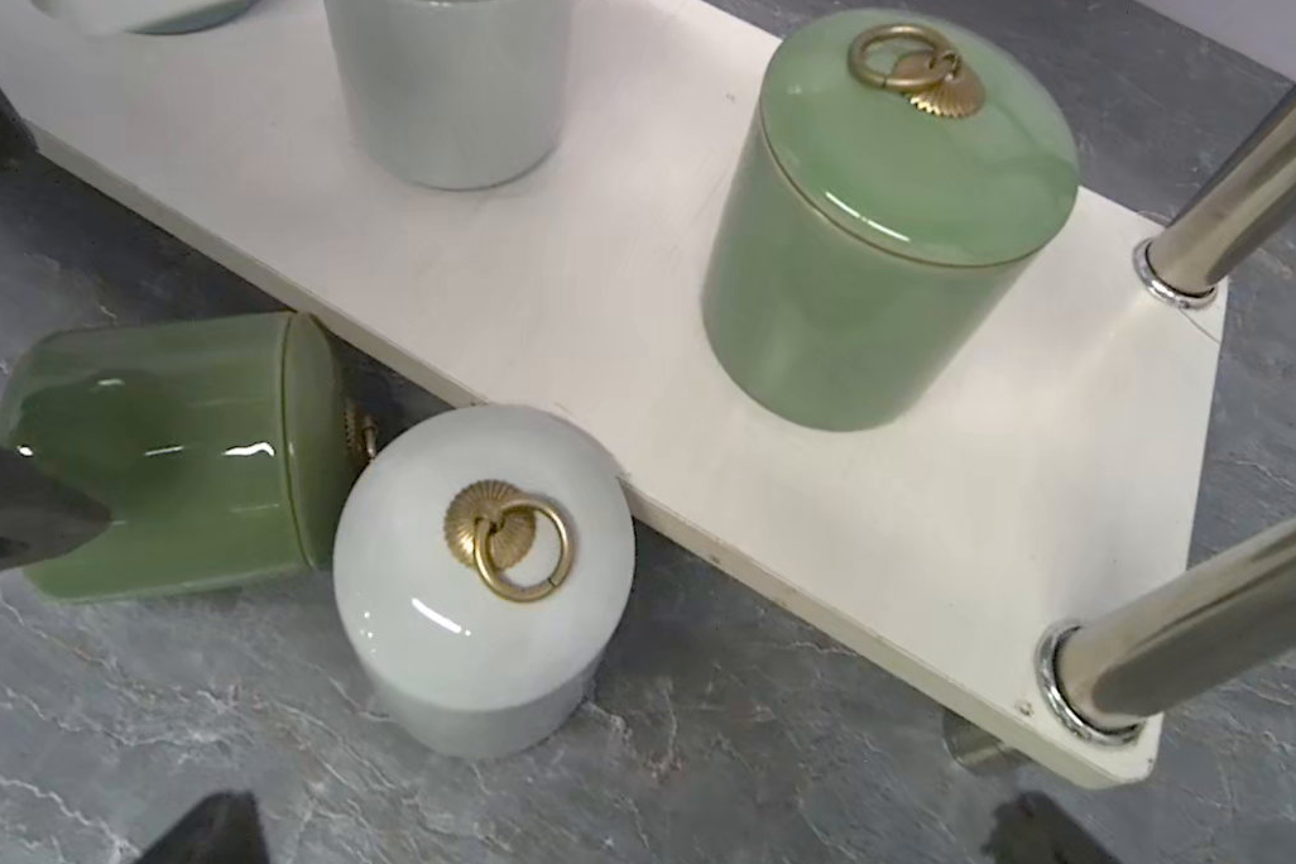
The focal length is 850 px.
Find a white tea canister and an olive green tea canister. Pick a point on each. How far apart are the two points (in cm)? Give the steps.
White tea canister: at (488, 537), depth ≈ 20.1 cm
Olive green tea canister: at (908, 174), depth ≈ 19.4 cm
Difference across the image ≈ 12.5 cm
Depth difference = 20.1 - 19.4 = 0.7 cm
Distance = sqrt(difference across the image^2 + depth difference^2) = sqrt(12.5^2 + 0.7^2) = 12.5 cm
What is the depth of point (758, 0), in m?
0.475
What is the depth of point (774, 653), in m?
0.292
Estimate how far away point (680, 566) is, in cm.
30.3
